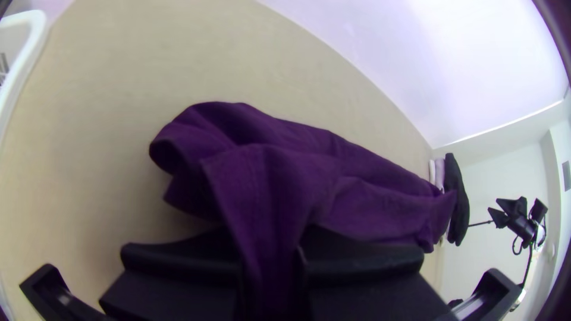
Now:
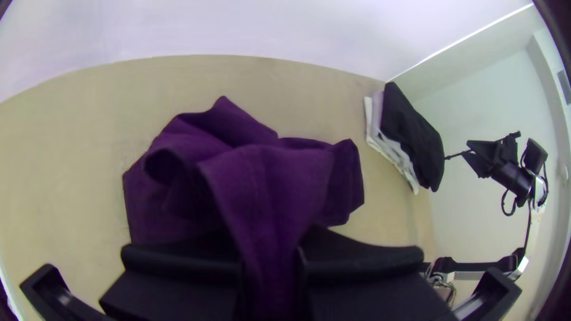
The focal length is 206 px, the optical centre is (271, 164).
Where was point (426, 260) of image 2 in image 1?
hidden
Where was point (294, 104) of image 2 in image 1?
[407, 149]
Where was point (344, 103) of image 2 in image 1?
[421, 159]
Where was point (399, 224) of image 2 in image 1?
[432, 266]
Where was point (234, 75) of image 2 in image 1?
[384, 108]
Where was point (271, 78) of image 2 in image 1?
[398, 122]
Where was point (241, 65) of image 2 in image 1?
[385, 103]
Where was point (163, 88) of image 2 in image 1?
[355, 91]
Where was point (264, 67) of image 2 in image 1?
[394, 111]
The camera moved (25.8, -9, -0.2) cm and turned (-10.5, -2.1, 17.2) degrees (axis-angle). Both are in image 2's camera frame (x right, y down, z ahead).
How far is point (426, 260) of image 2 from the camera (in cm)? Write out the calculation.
Same point in image 1: hidden, so can't triangulate
Depth by eye ~ 55.1 cm
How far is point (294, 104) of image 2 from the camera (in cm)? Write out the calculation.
Same point in image 1: (407, 149)
Lens distortion: too large to triangulate
Depth by eye ~ 37.9 cm
